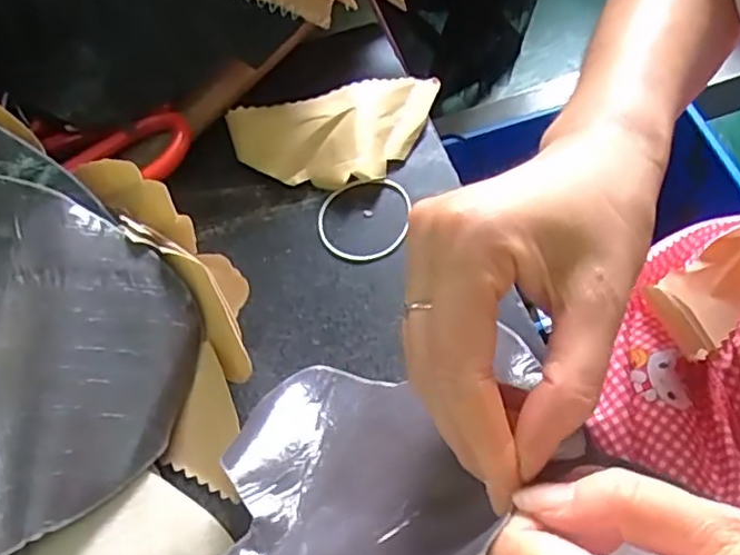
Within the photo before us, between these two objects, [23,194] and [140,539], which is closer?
[140,539]

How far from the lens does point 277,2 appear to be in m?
0.36

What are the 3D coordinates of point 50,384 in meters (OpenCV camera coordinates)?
(-0.139, 0.047, 0.302)

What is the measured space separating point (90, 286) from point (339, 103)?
0.588ft

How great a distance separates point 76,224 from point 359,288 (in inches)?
5.62

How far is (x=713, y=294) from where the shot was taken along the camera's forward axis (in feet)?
1.34

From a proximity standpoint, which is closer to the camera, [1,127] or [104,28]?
[1,127]

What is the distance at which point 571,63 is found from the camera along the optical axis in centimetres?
144.8

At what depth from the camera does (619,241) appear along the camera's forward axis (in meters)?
0.21

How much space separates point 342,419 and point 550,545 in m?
0.14

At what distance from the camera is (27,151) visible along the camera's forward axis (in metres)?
0.35

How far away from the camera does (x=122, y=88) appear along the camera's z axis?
0.40m

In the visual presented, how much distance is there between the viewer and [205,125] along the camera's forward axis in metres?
0.41

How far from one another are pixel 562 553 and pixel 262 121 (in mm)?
311

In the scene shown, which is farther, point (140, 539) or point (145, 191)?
point (145, 191)

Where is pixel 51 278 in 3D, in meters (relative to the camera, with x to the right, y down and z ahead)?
(-0.148, 0.001, 0.324)

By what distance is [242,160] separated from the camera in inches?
15.91

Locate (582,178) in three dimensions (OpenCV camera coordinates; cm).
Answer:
(7.0, -3.3, 21.9)

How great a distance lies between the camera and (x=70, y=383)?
30.4cm

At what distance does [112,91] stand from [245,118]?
0.08 metres

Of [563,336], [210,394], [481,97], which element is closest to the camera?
[563,336]

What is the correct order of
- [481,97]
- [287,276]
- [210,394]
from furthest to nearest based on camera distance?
[481,97]
[287,276]
[210,394]

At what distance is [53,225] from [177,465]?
130mm
